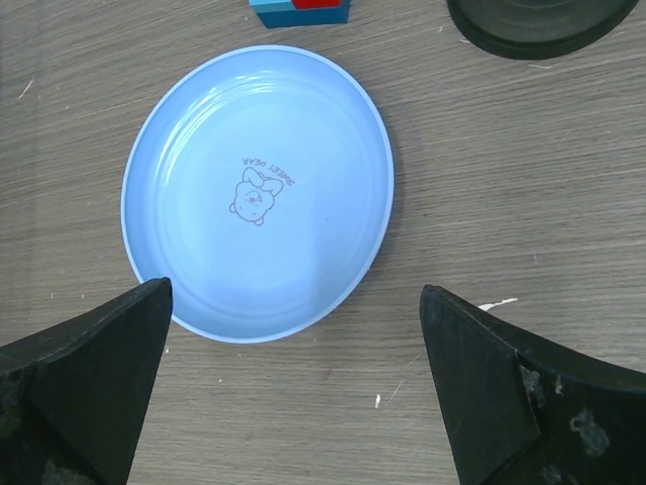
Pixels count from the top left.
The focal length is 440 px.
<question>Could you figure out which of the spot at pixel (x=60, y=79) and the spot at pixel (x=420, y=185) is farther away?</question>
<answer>The spot at pixel (x=60, y=79).</answer>
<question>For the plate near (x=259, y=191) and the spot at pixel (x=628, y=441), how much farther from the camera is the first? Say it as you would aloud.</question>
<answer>Twenty-five centimetres.</answer>
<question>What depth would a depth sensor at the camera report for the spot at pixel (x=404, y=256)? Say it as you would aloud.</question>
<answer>Twenty-eight centimetres.</answer>
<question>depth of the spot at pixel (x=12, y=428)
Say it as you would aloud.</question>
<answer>Seven centimetres.</answer>
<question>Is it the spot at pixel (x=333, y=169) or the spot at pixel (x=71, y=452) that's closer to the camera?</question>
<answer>The spot at pixel (x=71, y=452).</answer>
